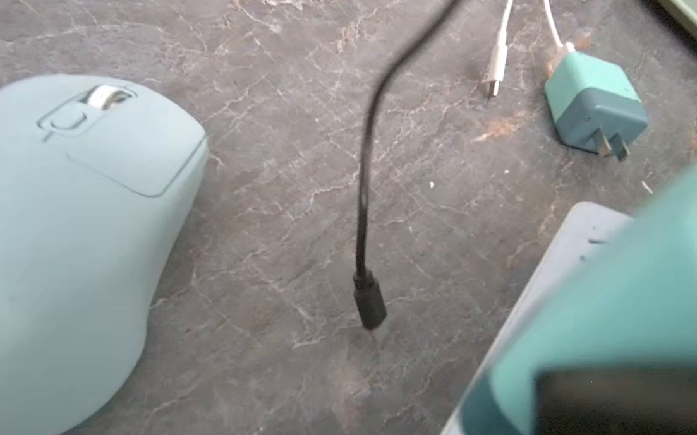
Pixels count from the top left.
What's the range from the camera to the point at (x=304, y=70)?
Approx. 214 millimetres.
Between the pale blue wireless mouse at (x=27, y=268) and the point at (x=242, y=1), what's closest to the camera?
The pale blue wireless mouse at (x=27, y=268).
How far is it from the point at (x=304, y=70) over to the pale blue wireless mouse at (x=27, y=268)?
Approx. 146 millimetres.
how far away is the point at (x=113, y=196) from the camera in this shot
Approx. 118 millimetres.
